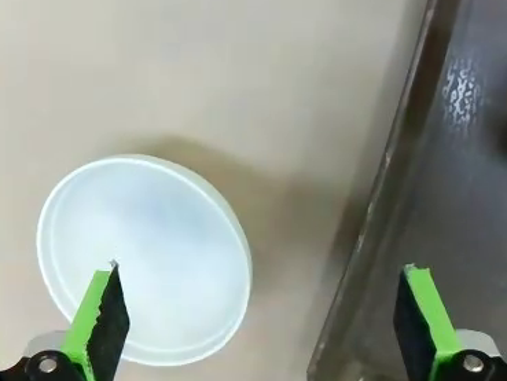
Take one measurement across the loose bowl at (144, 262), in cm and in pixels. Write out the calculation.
Actual size: about 11.2 cm
Edge pixels: (52, 190), (241, 323)
Size in the image = sqrt((241 - 52)^2 + (323 - 190)^2) = 231 px
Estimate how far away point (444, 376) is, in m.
0.088
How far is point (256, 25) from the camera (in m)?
0.244
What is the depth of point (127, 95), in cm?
26.4
